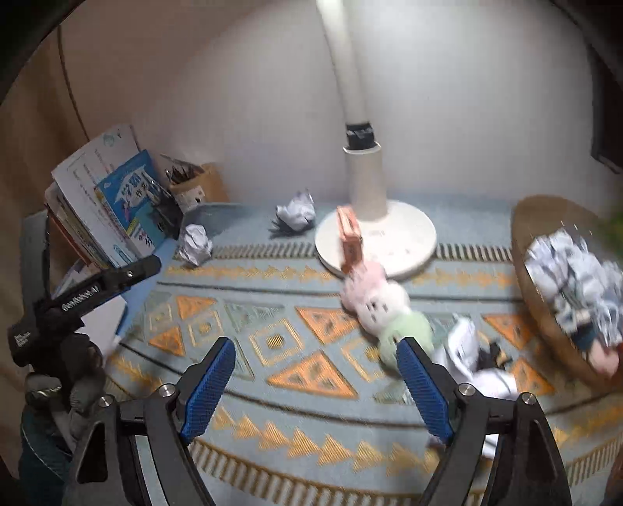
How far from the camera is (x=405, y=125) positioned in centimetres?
26.7

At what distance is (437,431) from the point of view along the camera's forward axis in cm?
6.1

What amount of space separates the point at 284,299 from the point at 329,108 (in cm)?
26.9

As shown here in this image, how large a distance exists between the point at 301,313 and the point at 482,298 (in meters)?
0.198

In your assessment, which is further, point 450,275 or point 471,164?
point 471,164

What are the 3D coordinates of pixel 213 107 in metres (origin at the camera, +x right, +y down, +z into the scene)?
(-0.170, -0.283, 0.304)

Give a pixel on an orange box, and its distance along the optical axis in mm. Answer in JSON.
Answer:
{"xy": [351, 237], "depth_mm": 233}

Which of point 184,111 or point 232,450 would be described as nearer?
point 232,450

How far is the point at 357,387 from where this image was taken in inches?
7.34

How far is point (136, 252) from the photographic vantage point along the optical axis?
41.6 centimetres

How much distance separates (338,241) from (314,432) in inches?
8.53

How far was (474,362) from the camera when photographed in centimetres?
13.2

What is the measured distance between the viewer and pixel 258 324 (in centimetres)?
25.7

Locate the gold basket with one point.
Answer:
[522, 249]

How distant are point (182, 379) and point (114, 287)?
0.117 metres

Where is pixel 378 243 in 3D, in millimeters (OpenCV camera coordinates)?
(76, -38, 279)

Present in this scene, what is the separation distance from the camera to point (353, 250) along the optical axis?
0.243 meters

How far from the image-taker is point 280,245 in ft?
1.136

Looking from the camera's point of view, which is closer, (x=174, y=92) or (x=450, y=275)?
(x=450, y=275)
